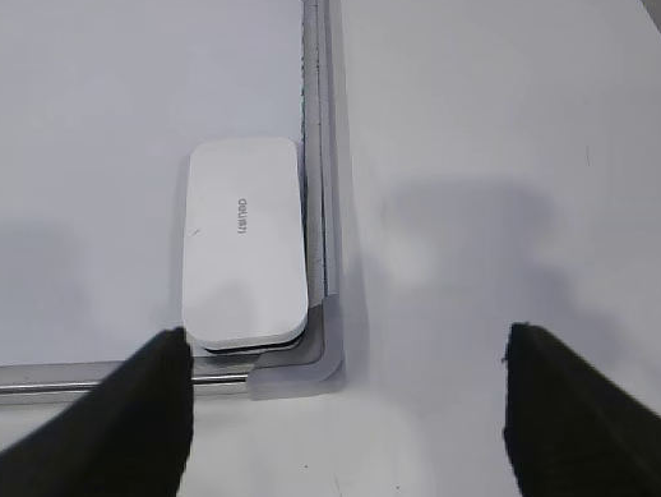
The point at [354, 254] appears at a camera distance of 14.1 inches.
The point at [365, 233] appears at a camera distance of 14.5 inches.
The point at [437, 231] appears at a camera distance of 14.5 inches.
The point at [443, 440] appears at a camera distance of 11.8 inches.
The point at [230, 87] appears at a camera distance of 17.3 inches.
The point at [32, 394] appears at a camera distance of 12.3 inches.
